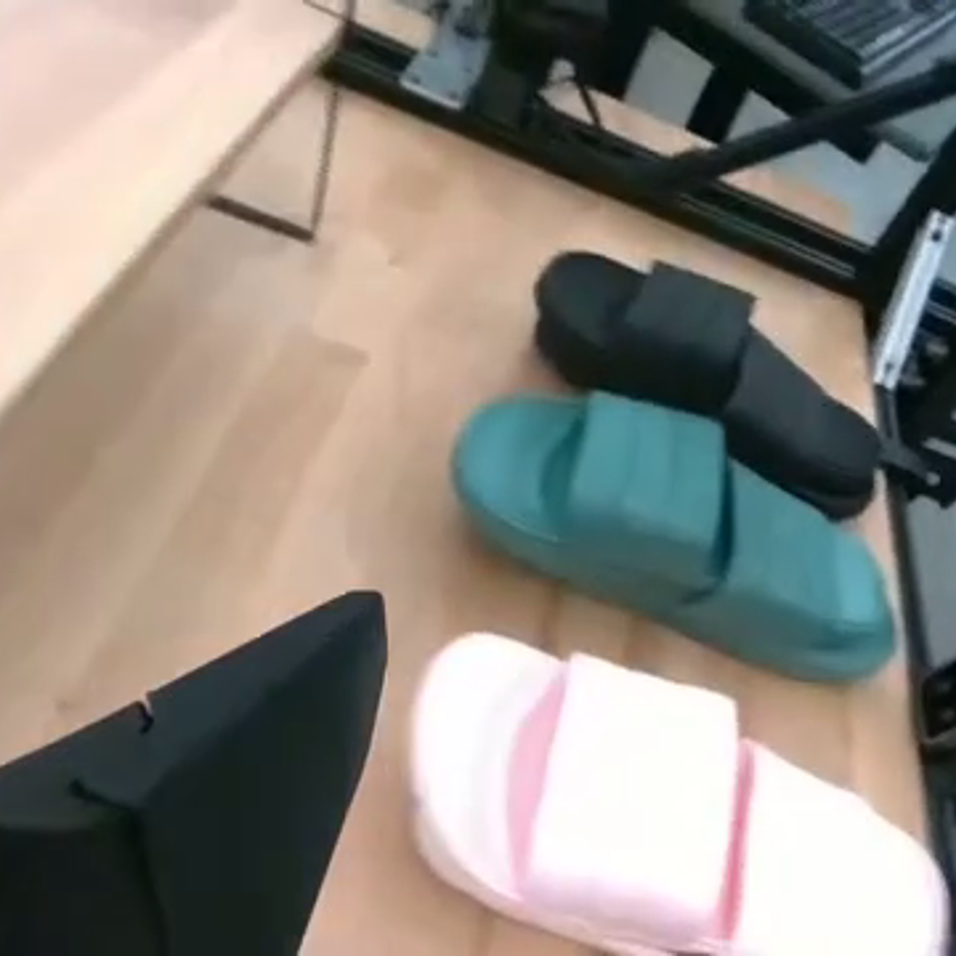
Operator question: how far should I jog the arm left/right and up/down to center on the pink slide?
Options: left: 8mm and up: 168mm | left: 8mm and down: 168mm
left: 8mm and down: 168mm

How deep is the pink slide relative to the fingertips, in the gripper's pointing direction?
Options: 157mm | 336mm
157mm

